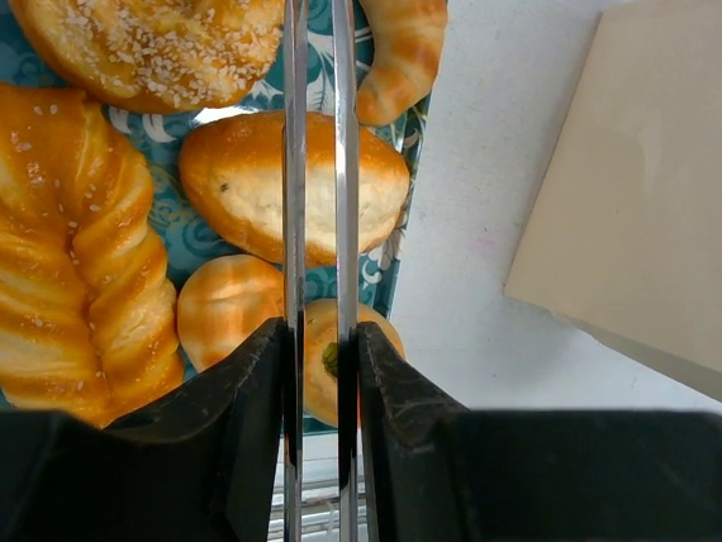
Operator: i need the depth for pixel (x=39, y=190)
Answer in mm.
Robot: 233 mm.
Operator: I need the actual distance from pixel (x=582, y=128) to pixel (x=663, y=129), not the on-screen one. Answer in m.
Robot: 0.073 m.
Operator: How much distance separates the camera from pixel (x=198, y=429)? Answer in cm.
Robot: 6.6 cm.
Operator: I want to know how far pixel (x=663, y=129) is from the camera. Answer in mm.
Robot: 350 mm.
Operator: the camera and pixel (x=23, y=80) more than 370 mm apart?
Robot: Nope.
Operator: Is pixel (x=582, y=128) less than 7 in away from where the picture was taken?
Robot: Nope.
